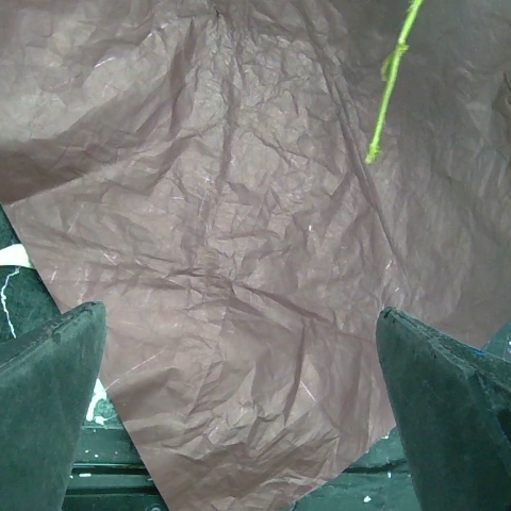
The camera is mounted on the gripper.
To extend this photo's scene beyond the flower stem seen at x=399, y=50, continuing away from the gripper, should I add canvas on the left or right edge?
Right
Swiping the flower stem seen at x=399, y=50 away from the gripper: left or right, from the camera's view?
Right
